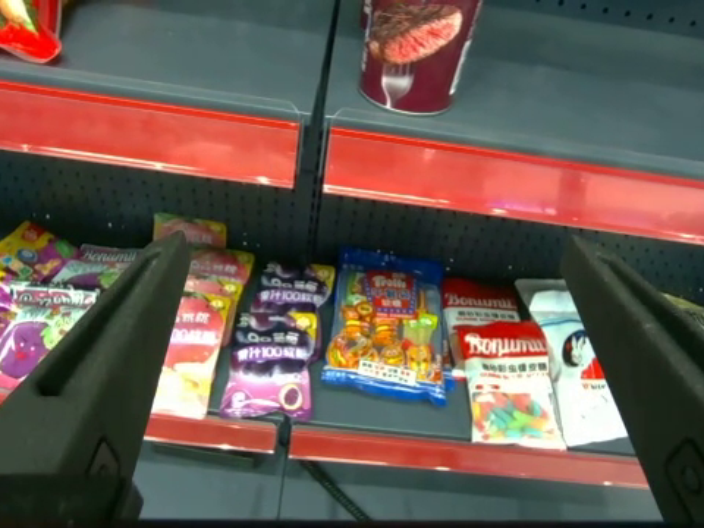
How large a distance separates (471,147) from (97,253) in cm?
65.0

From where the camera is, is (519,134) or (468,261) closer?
(519,134)

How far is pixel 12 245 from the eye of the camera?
2.328ft

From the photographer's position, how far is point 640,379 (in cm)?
9.9

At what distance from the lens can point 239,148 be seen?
29.3cm

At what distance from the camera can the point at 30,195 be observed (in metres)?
0.734

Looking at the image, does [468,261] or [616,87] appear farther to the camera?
[468,261]

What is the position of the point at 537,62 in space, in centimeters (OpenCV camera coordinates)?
(16.0, -17.4, 41.7)

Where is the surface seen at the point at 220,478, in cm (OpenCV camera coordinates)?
(-24.6, 40.4, 88.5)

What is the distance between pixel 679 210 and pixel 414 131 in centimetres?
17.8

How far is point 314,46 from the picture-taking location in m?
0.373

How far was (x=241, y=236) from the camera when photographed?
764 millimetres

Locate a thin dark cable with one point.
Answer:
(313, 473)

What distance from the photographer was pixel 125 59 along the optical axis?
31.5cm

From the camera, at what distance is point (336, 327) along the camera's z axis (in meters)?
0.655

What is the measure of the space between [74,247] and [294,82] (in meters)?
0.580

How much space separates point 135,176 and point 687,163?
669 millimetres

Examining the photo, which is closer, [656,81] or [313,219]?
[656,81]
